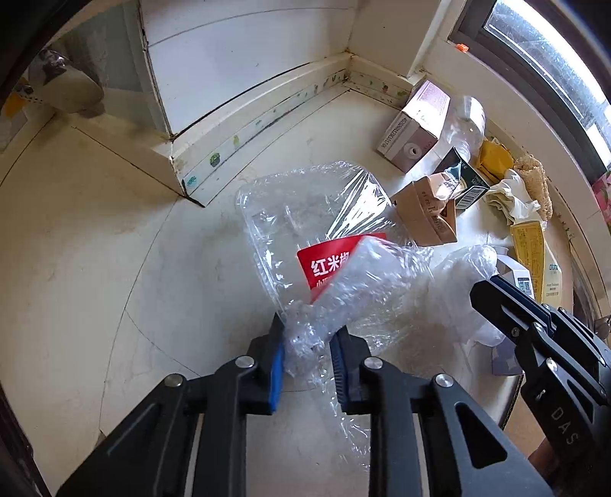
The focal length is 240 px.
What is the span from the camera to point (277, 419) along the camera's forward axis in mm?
112

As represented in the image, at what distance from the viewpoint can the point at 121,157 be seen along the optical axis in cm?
16.1

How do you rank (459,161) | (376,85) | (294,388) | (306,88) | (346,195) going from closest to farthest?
(294,388) < (346,195) < (459,161) < (306,88) < (376,85)

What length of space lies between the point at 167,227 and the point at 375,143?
0.197 metres

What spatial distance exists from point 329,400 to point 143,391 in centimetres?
11.5

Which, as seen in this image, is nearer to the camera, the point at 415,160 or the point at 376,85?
the point at 415,160

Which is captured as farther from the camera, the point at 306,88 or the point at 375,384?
the point at 306,88

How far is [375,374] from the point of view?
0.071m

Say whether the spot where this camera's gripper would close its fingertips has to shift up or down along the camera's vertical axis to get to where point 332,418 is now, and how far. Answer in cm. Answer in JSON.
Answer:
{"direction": "down", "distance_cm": 5.9}

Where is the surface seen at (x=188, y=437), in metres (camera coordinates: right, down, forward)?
(-0.036, 0.055, 0.050)

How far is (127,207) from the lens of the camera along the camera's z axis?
5.71 inches

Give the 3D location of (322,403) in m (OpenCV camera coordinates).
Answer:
(0.011, 0.084, 0.118)

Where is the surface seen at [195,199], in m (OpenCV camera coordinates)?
(-0.078, -0.043, 0.154)

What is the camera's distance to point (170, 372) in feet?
0.367

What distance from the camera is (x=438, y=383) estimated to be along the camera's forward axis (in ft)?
0.206

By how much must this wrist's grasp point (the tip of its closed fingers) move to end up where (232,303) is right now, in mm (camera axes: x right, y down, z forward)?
(-42, -8, 3)

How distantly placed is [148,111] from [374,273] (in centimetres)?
16.3

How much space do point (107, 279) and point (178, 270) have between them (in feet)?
0.204

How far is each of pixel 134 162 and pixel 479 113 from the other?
1.260 feet

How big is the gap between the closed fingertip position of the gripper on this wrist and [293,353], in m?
0.038

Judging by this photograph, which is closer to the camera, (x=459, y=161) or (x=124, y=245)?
(x=124, y=245)

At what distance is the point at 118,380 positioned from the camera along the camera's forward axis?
0.102 m

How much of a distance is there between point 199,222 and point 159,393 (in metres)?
0.117

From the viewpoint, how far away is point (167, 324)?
122 millimetres

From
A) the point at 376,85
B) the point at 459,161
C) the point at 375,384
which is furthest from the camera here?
the point at 376,85

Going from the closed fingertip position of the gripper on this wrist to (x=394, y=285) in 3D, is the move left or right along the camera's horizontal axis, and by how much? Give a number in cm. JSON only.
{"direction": "right", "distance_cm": 4.0}

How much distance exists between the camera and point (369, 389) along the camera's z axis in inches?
2.74
